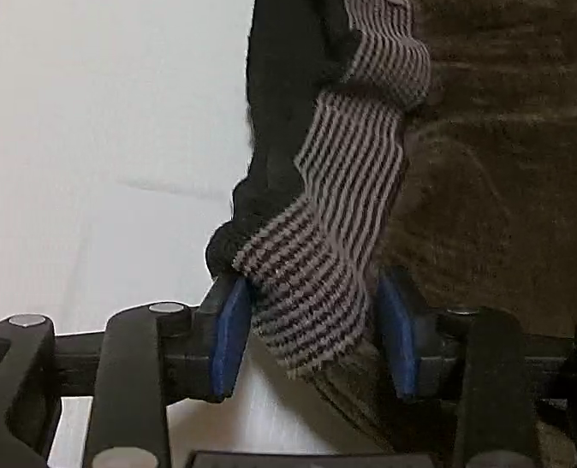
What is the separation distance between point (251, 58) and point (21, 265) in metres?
0.122

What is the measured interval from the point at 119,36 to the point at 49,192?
8.0 centimetres

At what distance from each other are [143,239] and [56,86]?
84mm

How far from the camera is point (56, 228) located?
23.6cm

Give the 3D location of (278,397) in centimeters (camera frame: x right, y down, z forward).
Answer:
(-0.4, 5.4, 20.6)

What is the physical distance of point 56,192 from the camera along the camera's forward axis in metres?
0.242

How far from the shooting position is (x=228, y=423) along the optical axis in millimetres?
203

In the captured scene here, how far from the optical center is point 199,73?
0.262 metres

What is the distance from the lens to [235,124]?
0.253m

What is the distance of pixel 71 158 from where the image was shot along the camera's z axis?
0.247m

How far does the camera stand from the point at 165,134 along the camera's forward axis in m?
0.251

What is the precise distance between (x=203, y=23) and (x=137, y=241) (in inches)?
4.15

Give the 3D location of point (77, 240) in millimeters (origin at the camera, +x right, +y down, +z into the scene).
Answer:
(-81, 4, 235)

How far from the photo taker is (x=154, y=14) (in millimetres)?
274

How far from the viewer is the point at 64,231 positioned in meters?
0.236

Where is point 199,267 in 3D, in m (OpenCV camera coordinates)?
(-0.033, 0.013, 0.231)
